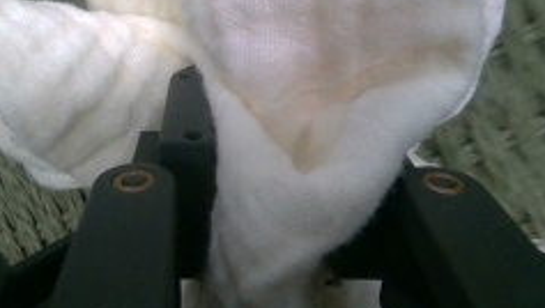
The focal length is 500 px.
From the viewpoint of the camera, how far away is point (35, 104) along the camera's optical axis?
9.5 cm

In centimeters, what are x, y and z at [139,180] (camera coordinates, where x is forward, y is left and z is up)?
(7.6, 2.1, -0.4)

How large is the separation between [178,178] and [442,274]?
1.64 inches

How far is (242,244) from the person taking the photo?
79 mm

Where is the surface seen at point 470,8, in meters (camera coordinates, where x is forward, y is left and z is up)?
(0.078, -0.030, 0.022)

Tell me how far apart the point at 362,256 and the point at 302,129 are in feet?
0.075

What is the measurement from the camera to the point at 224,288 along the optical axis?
3.27 inches

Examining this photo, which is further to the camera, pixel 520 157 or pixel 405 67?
pixel 520 157

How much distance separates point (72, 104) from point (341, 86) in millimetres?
55

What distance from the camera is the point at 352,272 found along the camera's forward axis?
0.283 feet

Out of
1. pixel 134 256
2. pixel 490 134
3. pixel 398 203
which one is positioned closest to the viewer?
pixel 134 256

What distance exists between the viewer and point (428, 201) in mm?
75

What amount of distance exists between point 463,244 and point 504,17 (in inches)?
3.55

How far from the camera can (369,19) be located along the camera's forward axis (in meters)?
0.081

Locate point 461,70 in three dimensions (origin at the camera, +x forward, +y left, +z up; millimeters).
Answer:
(79, -29, 13)

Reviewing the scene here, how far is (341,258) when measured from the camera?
8.5 centimetres

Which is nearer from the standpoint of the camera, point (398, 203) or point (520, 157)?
point (398, 203)

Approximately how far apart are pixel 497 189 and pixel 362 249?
74 millimetres

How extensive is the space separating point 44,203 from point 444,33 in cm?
11.7

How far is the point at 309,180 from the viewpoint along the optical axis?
7.5cm

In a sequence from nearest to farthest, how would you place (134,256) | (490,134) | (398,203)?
(134,256), (398,203), (490,134)

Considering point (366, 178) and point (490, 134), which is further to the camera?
point (490, 134)

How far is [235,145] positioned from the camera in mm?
81
